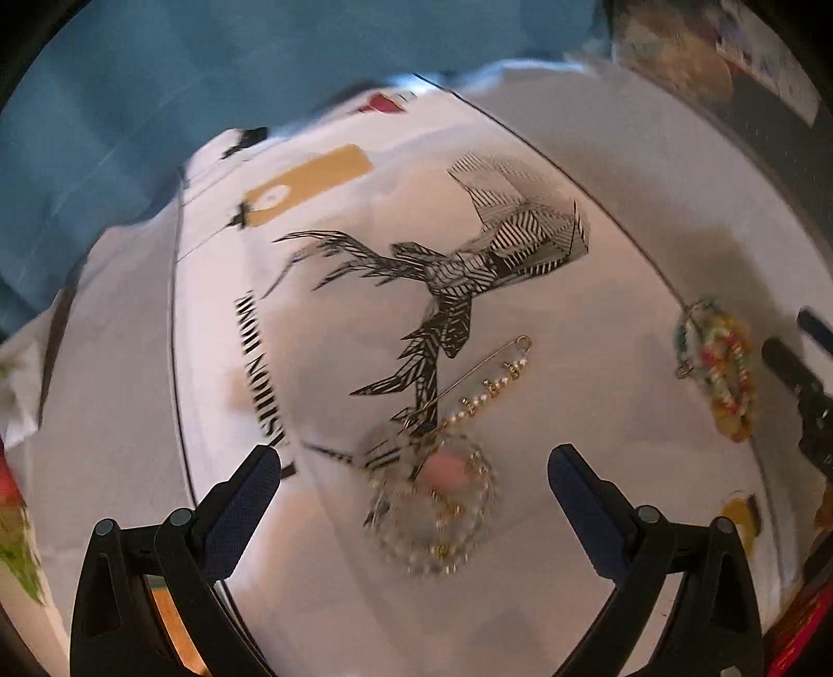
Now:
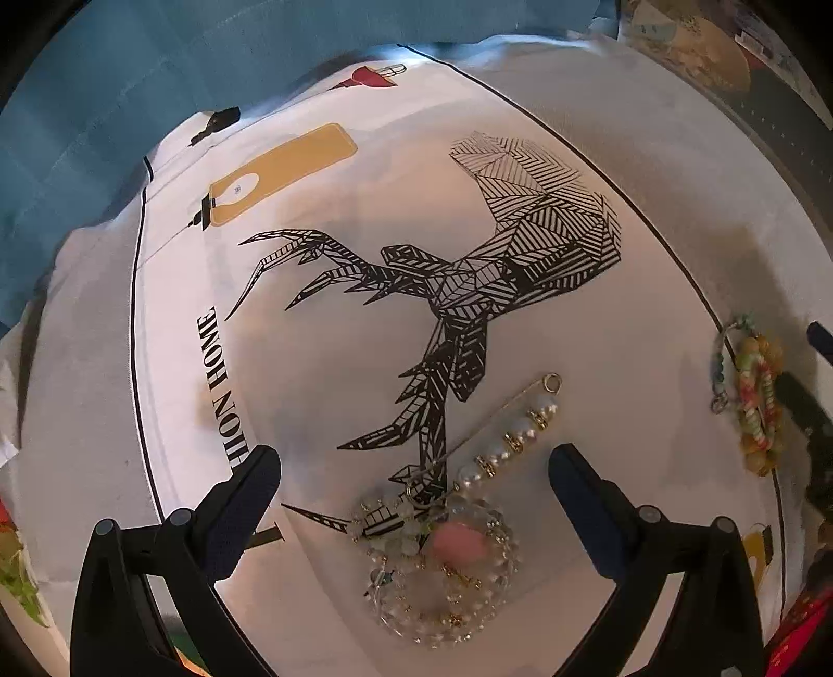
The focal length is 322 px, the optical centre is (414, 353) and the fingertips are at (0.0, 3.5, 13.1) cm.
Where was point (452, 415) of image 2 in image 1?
[442, 368]
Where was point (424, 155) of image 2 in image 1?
[427, 172]
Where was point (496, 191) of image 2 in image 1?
[484, 200]
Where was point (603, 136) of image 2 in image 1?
[585, 152]
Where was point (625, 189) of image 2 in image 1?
[599, 196]
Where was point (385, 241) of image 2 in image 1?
[393, 240]
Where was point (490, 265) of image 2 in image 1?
[476, 257]
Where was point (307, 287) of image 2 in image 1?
[330, 273]
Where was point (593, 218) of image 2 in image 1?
[566, 220]
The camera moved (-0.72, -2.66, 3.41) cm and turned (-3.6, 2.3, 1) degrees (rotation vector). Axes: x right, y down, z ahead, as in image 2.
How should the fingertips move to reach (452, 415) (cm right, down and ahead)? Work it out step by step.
In image 1: (442, 368)
Lens distortion: small
With the camera's turn undone = (442, 368) rotated by (3.6, -2.3, -1) degrees = (429, 347)
Parallax in y = 347 − 415 = -68 px
Pixels from centre = 347 − 353 = -6 px
Depth = (focal length × move down − pixels from centre × move ahead) / parallax = (322 × (-2.66) − (-6) × 3.41) / (-68) = (-856.52 − (-20.46)) / (-68) = -836.06 / (-68) = 12.3 cm
Right of the camera = (x − centre x) × depth / focal length = (452 − 414) × 12.3 / 322 = 1.5 cm
Down from the camera = (y − centre y) × depth / focal length = (415 − 353) × 12.3 / 322 = 2.4 cm
Offset = (right, down, depth) − fingertips = (1.5, 2.4, 12.3) − (0.0, 3.5, 13.1) = (1.5, -1.1, -0.8) cm
Between the fingers? maybe
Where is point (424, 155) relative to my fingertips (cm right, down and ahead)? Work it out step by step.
In image 1: (427, 172)
Lens distortion: noticeable, but triangulation still works here
With the camera's turn undone = (427, 172) rotated by (3.6, -2.3, -1) degrees = (411, 144)
Parallax in x = 411 − 424 = -13 px
Pixels from centre = 411 − 414 = -3 px
Depth = (focal length × move right − pixels from centre × move ahead) / parallax = (322 × (-0.72) − (-3) × 3.41) / (-13) = (-231.84 − (-10.23)) / (-13) = -221.61 / (-13) = 17.0 cm
Right of the camera ≈ 0.6 cm
Down from the camera ≈ -12.1 cm
Offset = (right, down, depth) − fingertips = (0.6, -12.1, 17.0) − (0.0, 3.5, 13.1) = (0.6, -15.6, 3.9) cm
Between the fingers? no
